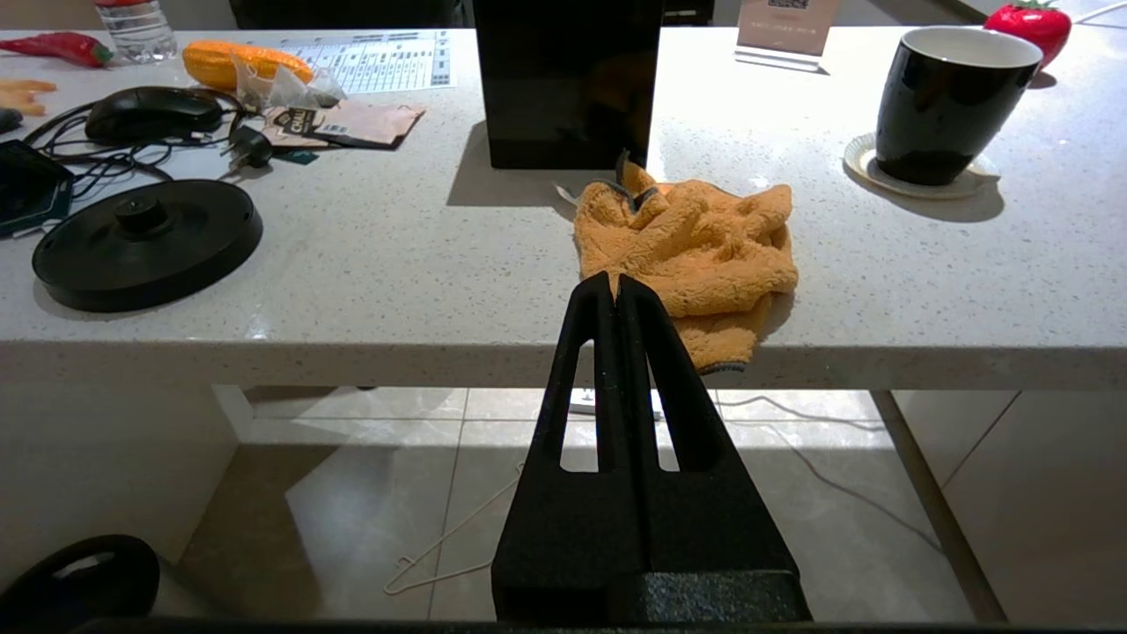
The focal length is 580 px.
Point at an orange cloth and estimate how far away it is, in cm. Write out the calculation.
Position in the image: (696, 252)
Opposite edges: (577, 252), (794, 288)
Size in the image = √((794 − 577)² + (288 − 252)²) = 220 px
True size ≈ 13.9 cm
Distance from the camera = focal length × true size / size in the image = 580 × 13.9 / 220 = 36.6 cm
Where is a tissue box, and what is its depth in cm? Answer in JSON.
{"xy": [568, 80], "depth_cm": 44.0}
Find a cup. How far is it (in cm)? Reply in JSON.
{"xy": [950, 100], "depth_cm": 41.2}
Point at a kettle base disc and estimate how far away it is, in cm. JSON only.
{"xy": [145, 242], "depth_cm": 38.1}
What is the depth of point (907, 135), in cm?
44.7
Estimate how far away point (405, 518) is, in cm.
125.6
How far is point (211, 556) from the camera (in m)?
1.202
